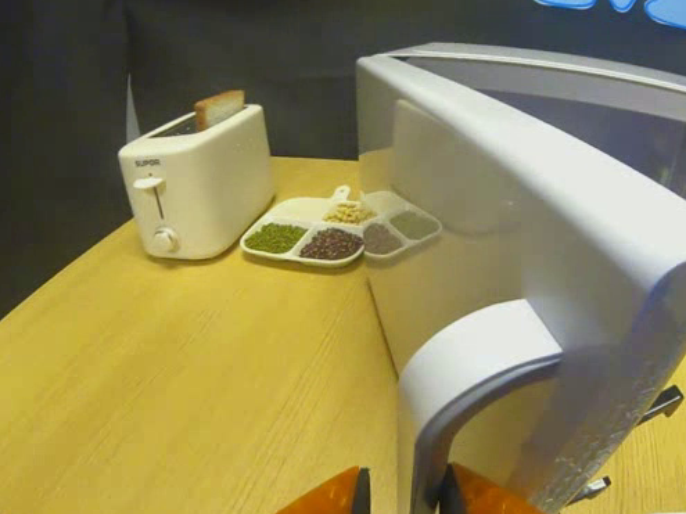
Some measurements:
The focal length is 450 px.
From the lens, the microwave door at (556, 248) is about 3.9 inches away.
In this image, the depth of the surface at (674, 383) is roughly 11.5 inches.
Between the surface at (110, 0) and the microwave door at (556, 248), the distance is 44.2 inches.
Measured from the camera, the surface at (92, 353) is 16.3 inches away.
The distance separating the surface at (92, 353) and the table at (168, 401) is roughly 5.2 inches.
